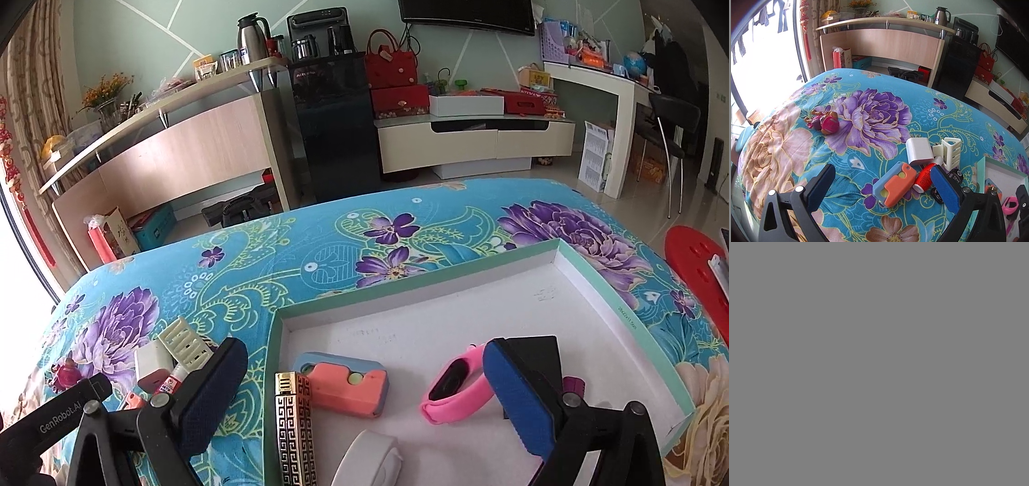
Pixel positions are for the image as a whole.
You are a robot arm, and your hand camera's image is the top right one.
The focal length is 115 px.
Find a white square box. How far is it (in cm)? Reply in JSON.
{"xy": [919, 153], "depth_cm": 17.6}
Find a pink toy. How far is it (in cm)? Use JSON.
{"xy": [826, 123], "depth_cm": 19.3}
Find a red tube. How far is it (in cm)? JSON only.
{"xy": [924, 177], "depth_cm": 15.5}
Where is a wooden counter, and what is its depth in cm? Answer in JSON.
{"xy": [880, 43], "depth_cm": 110.1}
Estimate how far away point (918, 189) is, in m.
0.15
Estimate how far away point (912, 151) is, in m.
0.18
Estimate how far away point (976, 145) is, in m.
0.21
